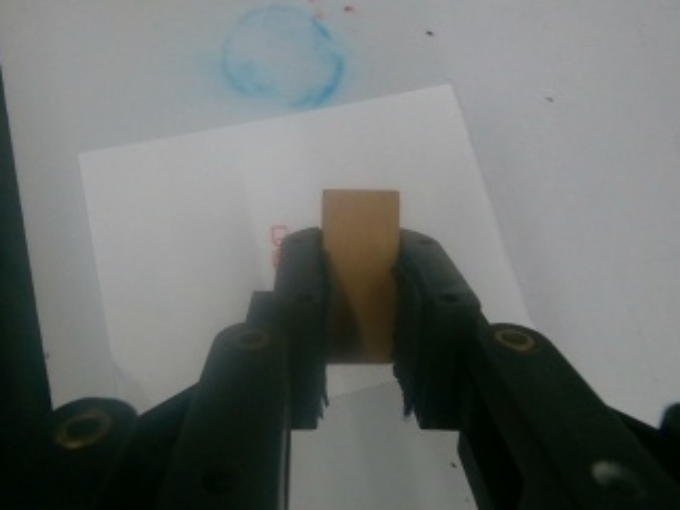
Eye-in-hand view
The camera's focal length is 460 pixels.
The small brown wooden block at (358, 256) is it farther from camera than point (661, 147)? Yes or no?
no

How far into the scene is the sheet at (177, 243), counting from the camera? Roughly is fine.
6 inches

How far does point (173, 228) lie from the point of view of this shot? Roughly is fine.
6 inches

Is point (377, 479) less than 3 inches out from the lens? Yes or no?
no

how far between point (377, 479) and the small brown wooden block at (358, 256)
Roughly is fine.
4 inches

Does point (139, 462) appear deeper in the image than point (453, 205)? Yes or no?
no

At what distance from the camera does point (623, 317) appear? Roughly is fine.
7 inches

